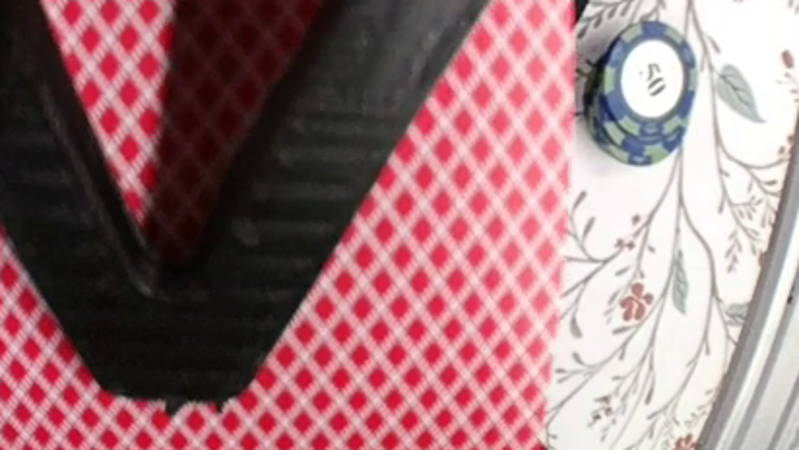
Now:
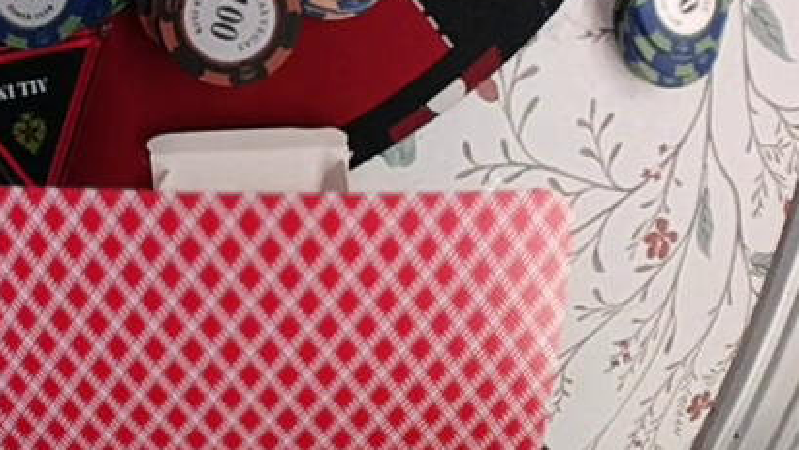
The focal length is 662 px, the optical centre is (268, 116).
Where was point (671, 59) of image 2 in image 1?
[640, 140]
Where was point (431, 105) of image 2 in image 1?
hidden
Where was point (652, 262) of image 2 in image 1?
[629, 324]
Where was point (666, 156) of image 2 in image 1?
[638, 225]
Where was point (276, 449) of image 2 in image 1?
moved
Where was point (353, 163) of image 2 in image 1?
hidden
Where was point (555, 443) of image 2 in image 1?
out of view
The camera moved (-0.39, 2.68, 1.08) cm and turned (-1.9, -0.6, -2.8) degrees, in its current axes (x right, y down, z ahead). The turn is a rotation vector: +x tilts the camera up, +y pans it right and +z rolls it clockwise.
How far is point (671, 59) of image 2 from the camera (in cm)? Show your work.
Match in image 1: (640, 140)
Lens distortion: too large to triangulate
Depth ≈ 19.0 cm
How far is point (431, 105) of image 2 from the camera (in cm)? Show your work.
Match in image 1: hidden, so can't triangulate
Depth ≈ 21.1 cm
